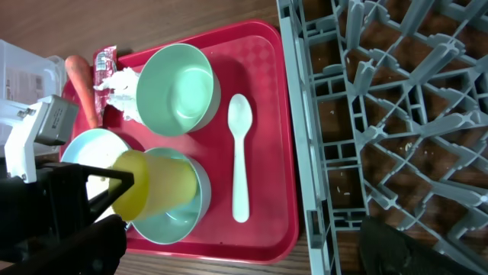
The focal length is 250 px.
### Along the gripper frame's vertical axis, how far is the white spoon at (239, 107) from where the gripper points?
2.6 centimetres down.

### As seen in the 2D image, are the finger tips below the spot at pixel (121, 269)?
Nope.

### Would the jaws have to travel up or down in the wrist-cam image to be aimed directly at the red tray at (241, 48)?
Up.

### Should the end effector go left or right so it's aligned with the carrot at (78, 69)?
Left.

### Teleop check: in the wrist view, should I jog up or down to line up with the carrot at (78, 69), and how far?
0.5 centimetres up.

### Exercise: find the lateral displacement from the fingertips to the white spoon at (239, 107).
0.4 centimetres to the left.

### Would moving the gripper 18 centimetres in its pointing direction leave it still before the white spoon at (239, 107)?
Yep.

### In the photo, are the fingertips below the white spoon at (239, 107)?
Yep.

